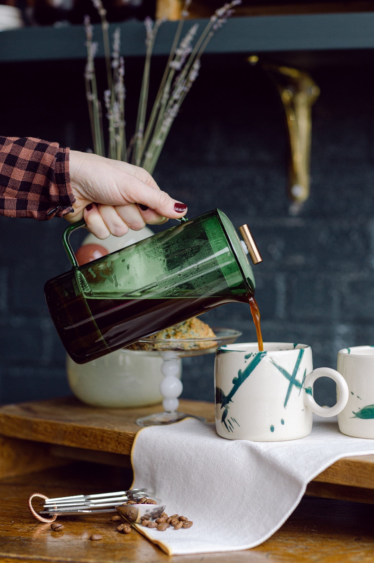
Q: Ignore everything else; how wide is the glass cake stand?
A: 130 mm
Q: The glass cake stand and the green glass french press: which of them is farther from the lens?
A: the glass cake stand
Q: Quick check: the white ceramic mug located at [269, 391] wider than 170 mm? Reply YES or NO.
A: NO
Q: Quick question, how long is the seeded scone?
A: 91 mm
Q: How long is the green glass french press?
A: 202 mm
